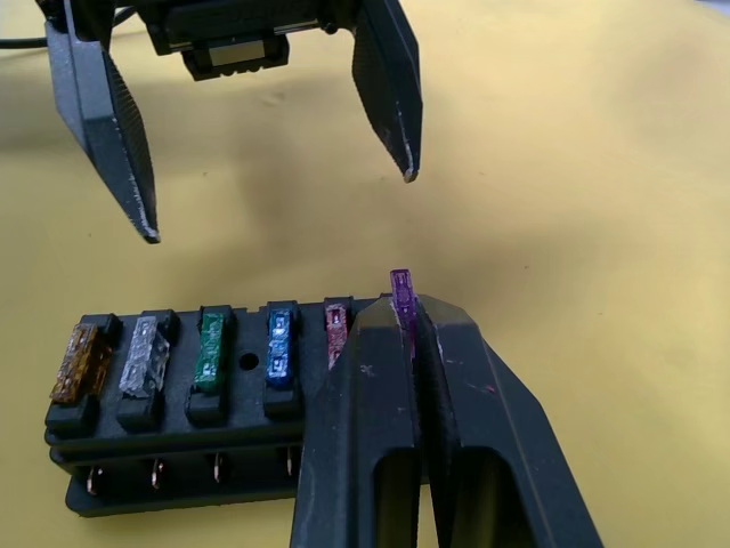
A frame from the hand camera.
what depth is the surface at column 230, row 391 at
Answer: roughly 108 mm
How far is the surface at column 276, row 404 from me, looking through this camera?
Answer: roughly 104 mm
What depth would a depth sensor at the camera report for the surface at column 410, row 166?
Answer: roughly 137 mm
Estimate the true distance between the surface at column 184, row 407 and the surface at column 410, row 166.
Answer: roughly 91 mm
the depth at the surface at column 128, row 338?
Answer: roughly 117 mm
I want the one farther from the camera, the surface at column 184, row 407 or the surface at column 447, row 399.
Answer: the surface at column 184, row 407
